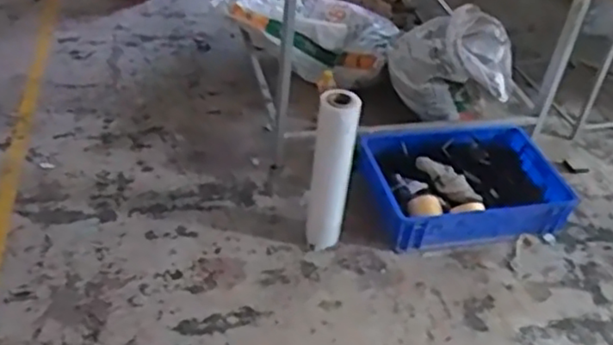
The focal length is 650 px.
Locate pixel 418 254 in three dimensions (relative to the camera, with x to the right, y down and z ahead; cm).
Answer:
(34.7, 25.3, 203.1)

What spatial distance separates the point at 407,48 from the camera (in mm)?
2424

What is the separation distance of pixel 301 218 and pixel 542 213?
771 mm

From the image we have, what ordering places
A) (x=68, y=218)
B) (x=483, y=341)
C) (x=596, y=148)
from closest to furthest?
(x=483, y=341), (x=68, y=218), (x=596, y=148)

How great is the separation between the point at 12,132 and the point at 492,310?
69.69 inches

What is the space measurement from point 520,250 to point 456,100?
62.3cm

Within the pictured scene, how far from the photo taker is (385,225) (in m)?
2.03

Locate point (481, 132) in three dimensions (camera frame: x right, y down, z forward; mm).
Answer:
(635, -147, 2385)

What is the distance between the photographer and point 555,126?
2679mm

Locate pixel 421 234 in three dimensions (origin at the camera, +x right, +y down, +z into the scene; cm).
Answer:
(35.2, 19.0, 201.5)

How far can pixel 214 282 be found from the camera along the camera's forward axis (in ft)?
6.22

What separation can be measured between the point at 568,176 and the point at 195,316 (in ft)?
4.75

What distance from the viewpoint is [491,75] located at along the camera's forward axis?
226.2 cm

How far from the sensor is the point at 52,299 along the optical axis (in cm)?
180.7

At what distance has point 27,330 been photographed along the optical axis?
173.2 centimetres

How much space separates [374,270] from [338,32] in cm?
112.7

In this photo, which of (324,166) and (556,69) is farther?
(556,69)

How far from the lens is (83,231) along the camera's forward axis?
79.47 inches

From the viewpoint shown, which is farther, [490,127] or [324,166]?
[490,127]

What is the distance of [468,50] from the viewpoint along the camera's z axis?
2281mm

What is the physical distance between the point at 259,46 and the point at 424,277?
1.39m

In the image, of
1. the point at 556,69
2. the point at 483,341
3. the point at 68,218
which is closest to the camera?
the point at 483,341

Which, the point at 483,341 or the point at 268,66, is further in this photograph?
the point at 268,66
